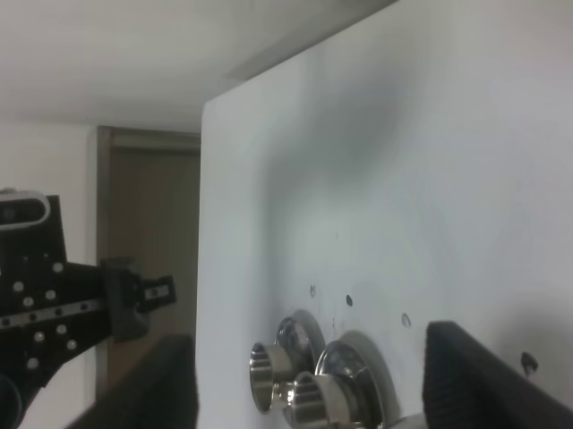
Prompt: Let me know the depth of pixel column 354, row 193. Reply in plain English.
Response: Close to 405mm.

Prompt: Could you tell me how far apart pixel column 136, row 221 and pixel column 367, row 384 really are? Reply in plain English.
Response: They're about 682mm apart.

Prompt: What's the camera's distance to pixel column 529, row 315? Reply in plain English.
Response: Looks like 254mm.

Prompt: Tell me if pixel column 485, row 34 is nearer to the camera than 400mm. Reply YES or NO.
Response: YES.

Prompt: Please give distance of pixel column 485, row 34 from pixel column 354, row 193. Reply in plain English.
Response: My estimate is 153mm.

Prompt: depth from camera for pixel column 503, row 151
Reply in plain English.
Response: That's 270mm.

